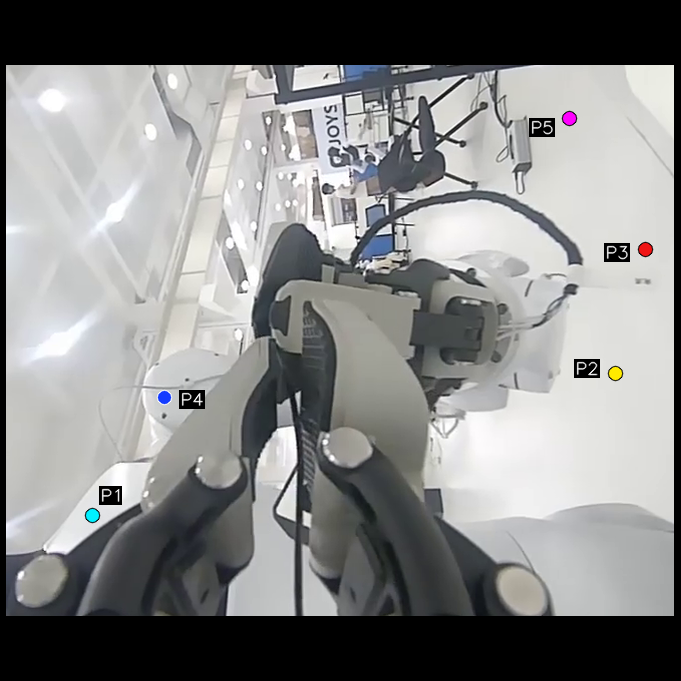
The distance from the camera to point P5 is 2.3 metres.
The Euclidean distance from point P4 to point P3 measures 1.8 metres.
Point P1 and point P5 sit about 2.6 metres from each other.
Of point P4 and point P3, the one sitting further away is point P3.
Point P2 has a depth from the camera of 1.9 metres.
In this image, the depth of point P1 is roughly 0.4 metres.
